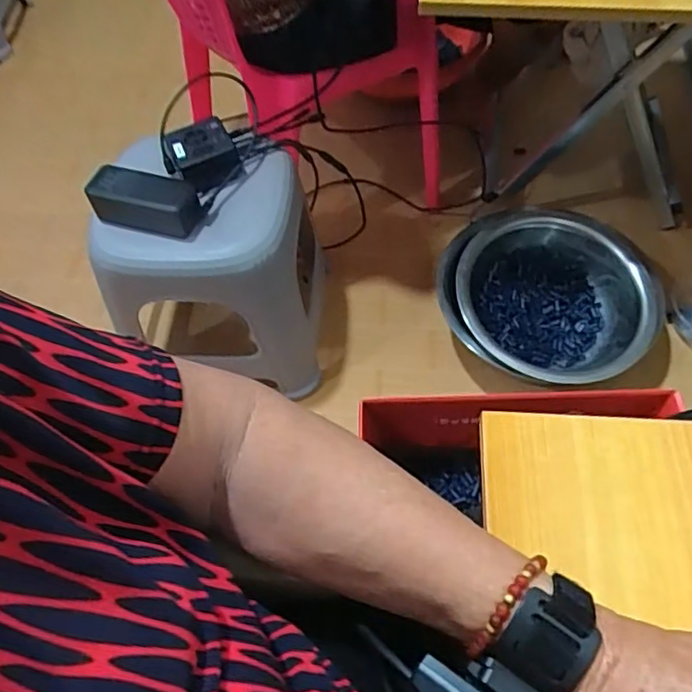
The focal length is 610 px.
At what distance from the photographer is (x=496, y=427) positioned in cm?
39.7

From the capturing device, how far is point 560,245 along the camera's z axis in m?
1.012

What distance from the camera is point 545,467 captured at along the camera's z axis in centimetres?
37.9

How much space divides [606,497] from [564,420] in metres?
0.053

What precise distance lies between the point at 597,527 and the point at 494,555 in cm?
9.7

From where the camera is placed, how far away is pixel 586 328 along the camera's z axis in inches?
38.99

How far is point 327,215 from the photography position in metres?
1.212

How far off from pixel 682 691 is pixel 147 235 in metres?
0.712

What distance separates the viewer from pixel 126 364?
11.21 inches

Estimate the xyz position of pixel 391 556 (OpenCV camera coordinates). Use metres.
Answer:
(0.022, 0.102, 0.299)

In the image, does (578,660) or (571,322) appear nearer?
(578,660)

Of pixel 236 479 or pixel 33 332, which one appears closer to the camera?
pixel 33 332

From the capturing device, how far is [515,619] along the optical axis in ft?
0.900

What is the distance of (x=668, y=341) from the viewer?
1.060 meters

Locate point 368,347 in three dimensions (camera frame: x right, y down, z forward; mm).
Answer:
(39, 3, 1063)

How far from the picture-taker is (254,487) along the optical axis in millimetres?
317

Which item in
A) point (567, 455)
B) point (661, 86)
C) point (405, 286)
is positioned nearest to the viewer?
point (567, 455)

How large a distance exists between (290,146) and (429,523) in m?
0.707

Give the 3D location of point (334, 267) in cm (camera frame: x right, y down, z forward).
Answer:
(-2.1, -14.4, 112.8)

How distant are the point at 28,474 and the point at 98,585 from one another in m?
0.051

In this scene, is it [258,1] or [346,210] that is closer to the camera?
[258,1]

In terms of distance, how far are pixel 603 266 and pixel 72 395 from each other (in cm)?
95.0

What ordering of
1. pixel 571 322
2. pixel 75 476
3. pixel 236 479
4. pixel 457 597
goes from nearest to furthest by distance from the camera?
pixel 75 476
pixel 457 597
pixel 236 479
pixel 571 322
